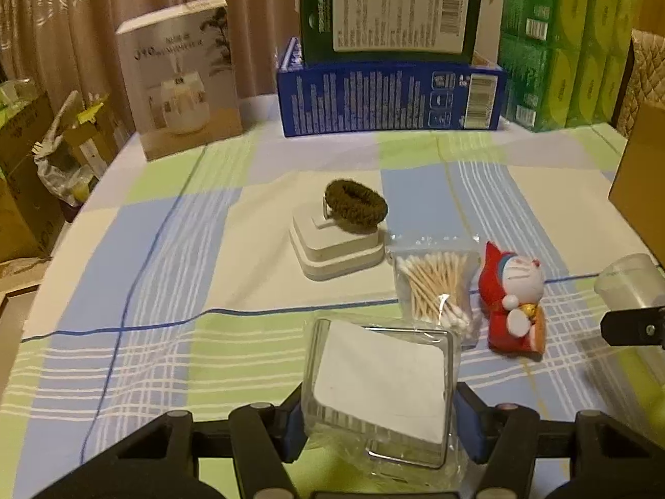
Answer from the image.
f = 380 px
What's the spatial distance between the blue box near 349,96 and the glossy red-white cat toy near 511,283 (mm)? Roughly is fine. Spell it out. Three hundred six millimetres.
How much length does the glossy red-white cat toy near 511,283 have (mm)? Roughly is fine. Spell it out. Sixty-five millimetres.
